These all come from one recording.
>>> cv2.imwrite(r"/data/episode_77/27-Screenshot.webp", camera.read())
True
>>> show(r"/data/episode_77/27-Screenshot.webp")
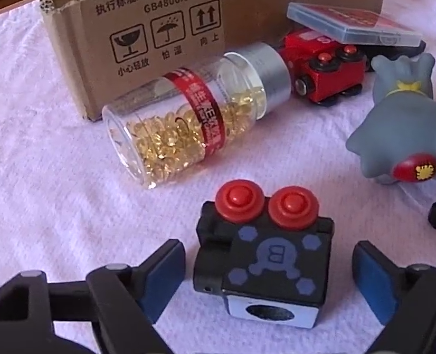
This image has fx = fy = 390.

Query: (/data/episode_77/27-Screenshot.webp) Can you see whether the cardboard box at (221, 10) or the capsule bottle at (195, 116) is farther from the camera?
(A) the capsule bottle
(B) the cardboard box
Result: B
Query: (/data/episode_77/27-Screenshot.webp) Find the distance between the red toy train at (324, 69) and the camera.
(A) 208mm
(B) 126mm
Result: A
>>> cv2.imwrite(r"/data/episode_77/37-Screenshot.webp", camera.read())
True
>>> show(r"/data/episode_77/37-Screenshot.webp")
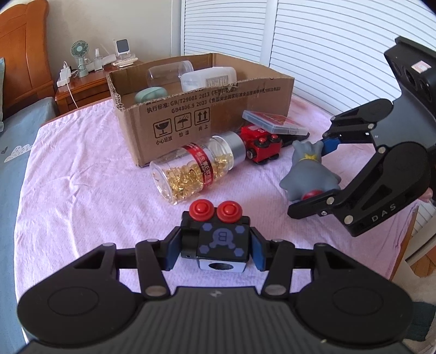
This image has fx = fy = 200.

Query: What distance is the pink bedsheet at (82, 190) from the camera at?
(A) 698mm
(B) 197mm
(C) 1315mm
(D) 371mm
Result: B
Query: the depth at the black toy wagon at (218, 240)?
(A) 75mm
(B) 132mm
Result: B
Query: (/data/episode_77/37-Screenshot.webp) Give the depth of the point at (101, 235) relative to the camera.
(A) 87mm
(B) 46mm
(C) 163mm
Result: C
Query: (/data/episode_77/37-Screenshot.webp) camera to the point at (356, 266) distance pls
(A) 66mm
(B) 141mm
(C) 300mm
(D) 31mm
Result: A
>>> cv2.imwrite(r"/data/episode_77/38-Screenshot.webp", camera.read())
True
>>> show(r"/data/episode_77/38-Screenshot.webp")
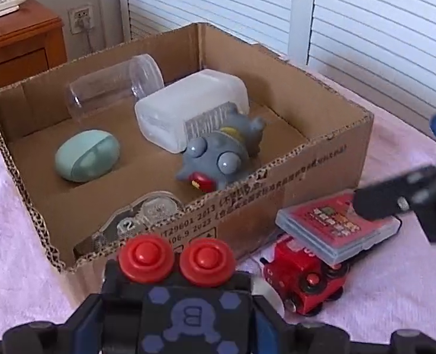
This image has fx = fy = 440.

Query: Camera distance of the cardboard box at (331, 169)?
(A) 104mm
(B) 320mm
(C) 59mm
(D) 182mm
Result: B
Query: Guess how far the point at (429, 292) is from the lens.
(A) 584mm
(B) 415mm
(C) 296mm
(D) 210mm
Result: C
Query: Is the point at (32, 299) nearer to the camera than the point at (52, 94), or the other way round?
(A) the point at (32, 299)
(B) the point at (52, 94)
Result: A
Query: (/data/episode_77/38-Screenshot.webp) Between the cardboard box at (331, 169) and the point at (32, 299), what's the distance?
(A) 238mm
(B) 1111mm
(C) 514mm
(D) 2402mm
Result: A
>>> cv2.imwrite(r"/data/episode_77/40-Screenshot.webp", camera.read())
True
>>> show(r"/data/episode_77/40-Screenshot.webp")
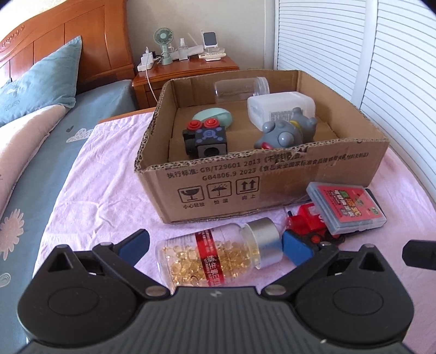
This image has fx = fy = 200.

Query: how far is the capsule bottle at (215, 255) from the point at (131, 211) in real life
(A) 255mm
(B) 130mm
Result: B
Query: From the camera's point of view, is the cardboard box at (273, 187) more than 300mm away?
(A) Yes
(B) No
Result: B
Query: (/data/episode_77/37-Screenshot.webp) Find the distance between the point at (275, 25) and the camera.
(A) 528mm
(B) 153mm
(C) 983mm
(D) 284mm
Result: A
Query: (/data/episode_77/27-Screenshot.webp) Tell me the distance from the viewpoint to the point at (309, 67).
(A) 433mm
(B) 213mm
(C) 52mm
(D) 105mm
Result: B
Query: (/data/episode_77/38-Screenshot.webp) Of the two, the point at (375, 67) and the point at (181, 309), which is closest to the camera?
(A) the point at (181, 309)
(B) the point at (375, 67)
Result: A
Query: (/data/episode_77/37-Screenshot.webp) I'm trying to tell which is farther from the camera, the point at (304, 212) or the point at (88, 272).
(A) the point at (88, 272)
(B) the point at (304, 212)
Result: B
